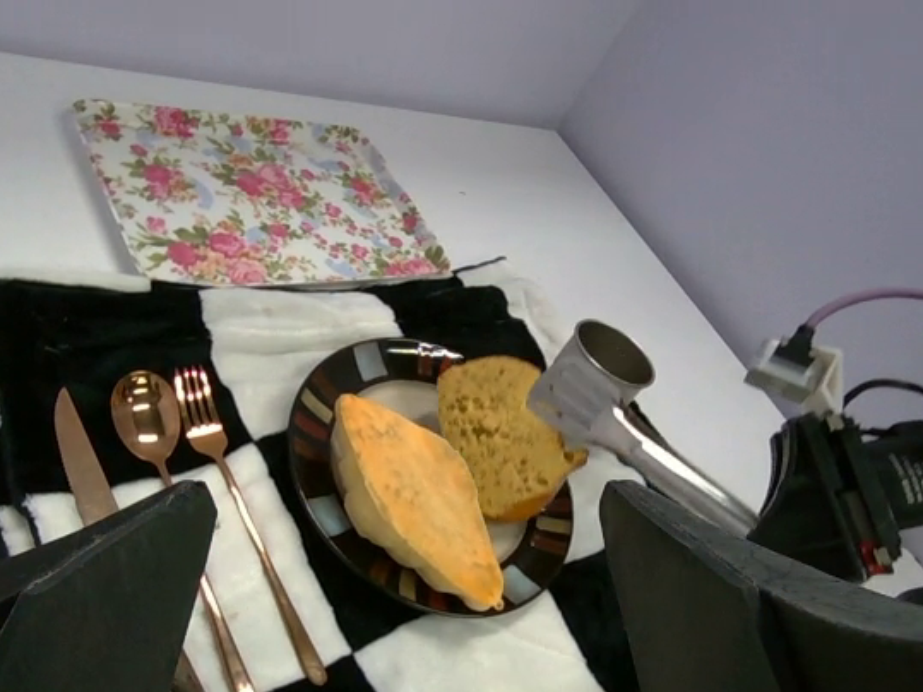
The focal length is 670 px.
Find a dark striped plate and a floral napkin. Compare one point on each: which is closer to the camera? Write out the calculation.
Dark striped plate: at (393, 372), depth ≈ 51.1 cm
Floral napkin: at (221, 197), depth ≈ 57.2 cm
Comparison: 51.1 < 57.2
Answer: dark striped plate
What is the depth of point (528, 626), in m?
0.449
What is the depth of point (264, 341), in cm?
47.6
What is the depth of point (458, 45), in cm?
79.4
